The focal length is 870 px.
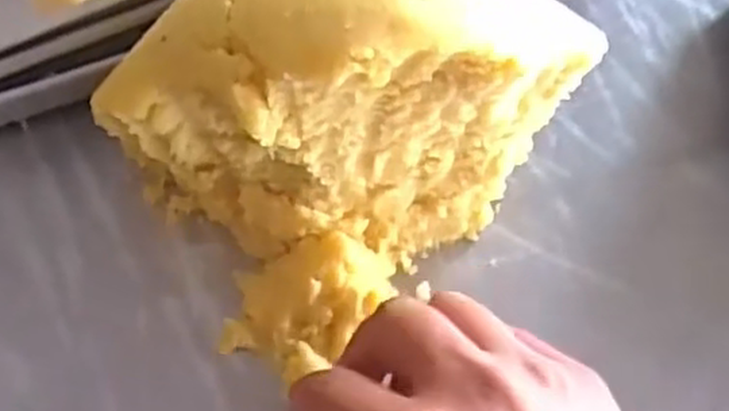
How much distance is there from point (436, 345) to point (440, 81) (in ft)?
0.272

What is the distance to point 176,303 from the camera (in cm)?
35.6

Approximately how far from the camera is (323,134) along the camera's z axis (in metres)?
0.294

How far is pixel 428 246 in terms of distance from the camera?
0.368 metres

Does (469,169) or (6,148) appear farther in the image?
(6,148)

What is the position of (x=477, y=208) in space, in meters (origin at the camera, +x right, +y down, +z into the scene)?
(0.047, 0.001, 0.368)

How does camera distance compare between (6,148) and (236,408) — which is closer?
(236,408)

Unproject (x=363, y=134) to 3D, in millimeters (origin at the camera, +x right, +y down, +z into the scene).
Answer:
(0, -24, 298)

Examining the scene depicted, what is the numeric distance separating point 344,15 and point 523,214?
151 millimetres

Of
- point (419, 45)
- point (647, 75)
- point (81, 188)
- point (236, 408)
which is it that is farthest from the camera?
point (647, 75)

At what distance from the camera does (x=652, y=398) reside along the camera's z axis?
349 millimetres

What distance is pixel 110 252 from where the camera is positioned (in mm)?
364

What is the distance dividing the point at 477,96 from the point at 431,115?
20 millimetres

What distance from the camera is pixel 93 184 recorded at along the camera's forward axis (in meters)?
0.374

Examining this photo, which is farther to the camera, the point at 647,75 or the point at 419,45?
the point at 647,75

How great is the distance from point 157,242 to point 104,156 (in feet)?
0.155

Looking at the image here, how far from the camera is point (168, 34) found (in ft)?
0.983

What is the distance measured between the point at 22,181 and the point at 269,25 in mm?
165

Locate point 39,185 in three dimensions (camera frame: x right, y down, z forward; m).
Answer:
(-0.142, -0.009, 0.375)

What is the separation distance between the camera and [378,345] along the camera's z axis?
0.991ft

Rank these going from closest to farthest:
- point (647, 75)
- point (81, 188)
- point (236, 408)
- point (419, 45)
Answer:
1. point (419, 45)
2. point (236, 408)
3. point (81, 188)
4. point (647, 75)

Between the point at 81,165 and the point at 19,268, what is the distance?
0.169 feet

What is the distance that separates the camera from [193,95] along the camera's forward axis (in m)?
0.289
